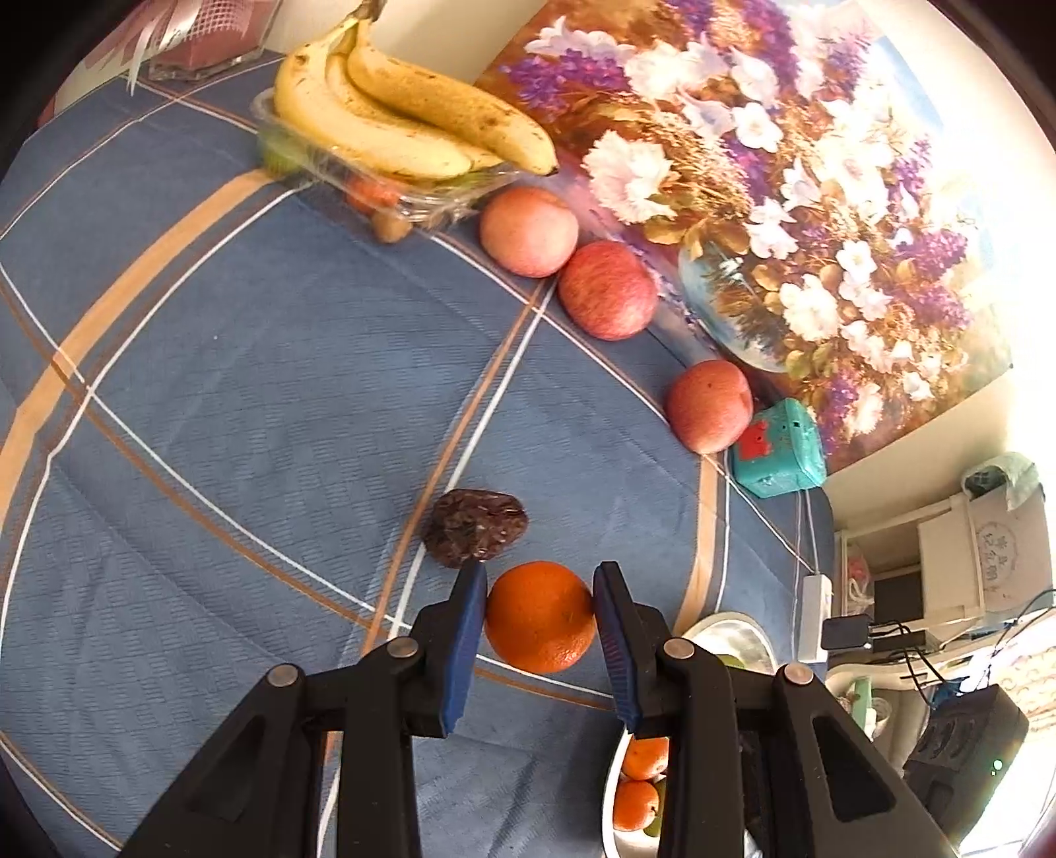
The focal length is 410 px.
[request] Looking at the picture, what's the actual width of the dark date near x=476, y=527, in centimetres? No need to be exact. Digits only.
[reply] 4
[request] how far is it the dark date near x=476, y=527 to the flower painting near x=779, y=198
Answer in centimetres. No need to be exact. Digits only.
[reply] 33
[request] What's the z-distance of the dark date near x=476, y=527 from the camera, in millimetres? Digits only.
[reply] 177
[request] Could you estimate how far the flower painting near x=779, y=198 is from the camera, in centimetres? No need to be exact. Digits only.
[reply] 23
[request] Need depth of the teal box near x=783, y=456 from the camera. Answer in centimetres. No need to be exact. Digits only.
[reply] 33
